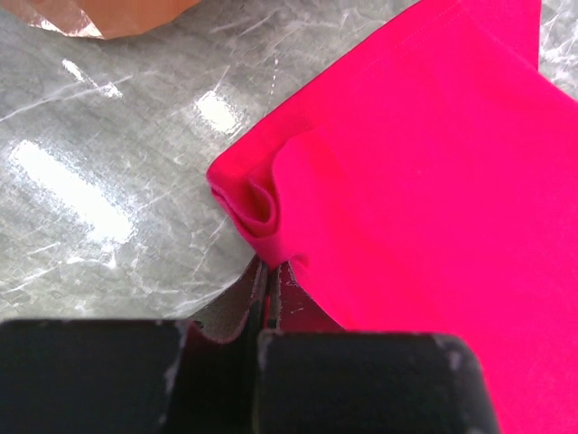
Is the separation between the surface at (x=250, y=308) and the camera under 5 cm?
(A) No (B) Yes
A

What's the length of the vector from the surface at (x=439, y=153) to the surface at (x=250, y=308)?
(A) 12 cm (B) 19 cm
B

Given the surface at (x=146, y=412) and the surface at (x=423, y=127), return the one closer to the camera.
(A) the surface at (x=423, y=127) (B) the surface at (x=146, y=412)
B

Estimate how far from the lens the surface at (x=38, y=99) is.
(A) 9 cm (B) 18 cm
B

